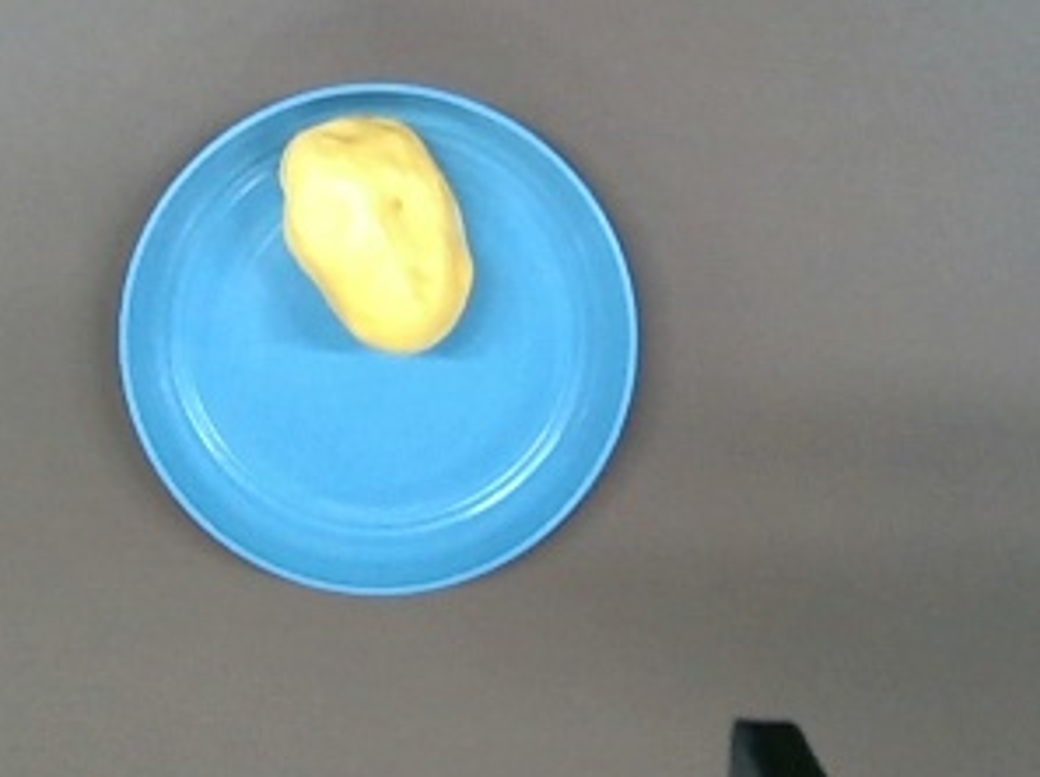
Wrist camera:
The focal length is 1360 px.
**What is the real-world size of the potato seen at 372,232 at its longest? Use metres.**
Roughly 0.089 metres.

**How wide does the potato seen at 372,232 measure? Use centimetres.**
Roughly 6.1 centimetres.

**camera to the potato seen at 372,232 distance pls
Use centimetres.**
Roughly 48.4 centimetres.

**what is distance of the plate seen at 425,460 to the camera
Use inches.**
Roughly 21.3 inches.

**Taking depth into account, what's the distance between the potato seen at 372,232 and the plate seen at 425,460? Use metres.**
Roughly 0.107 metres.

